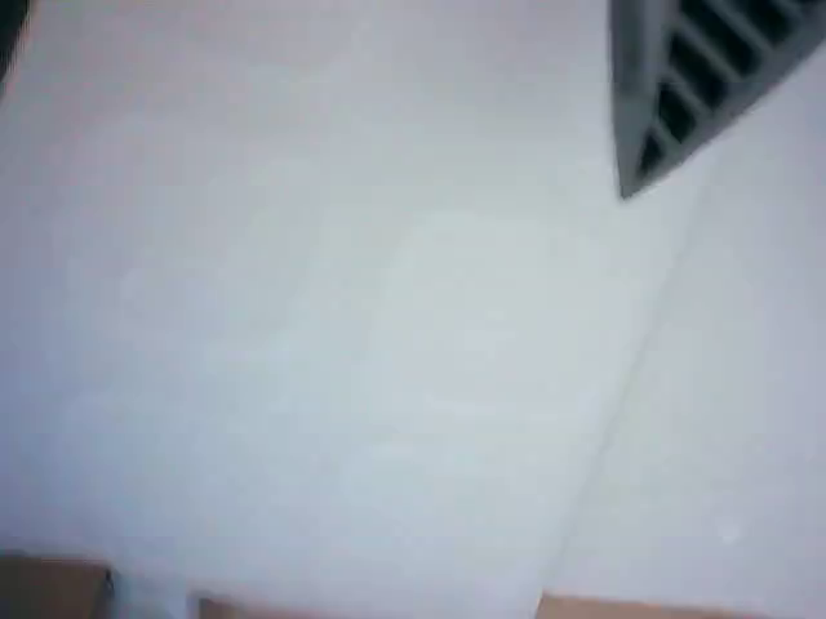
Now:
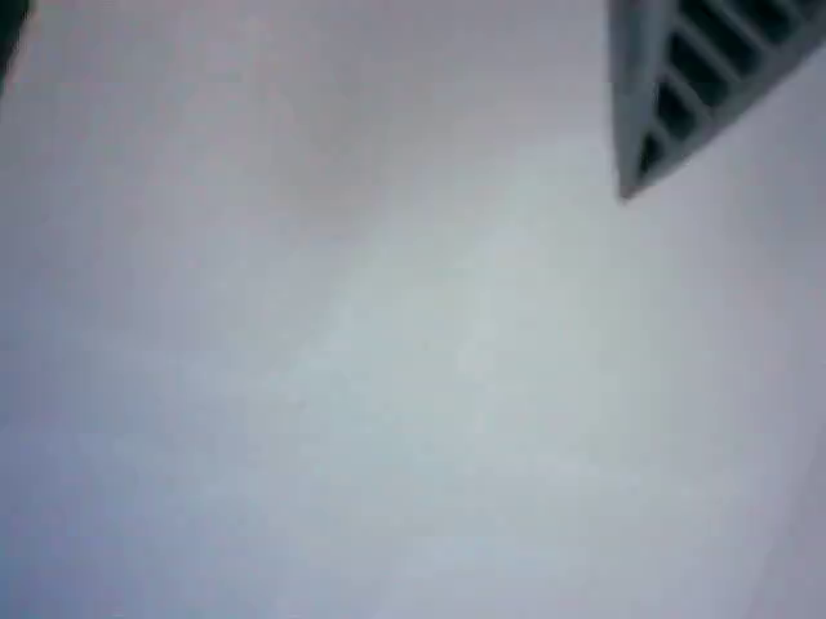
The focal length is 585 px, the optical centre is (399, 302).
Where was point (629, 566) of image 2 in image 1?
out of view
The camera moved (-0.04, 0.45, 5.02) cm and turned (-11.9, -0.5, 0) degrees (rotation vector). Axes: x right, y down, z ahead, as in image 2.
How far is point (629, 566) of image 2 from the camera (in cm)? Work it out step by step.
Same point in image 1: out of view, so can't triangulate
Depth by eye ~ 15.4 cm
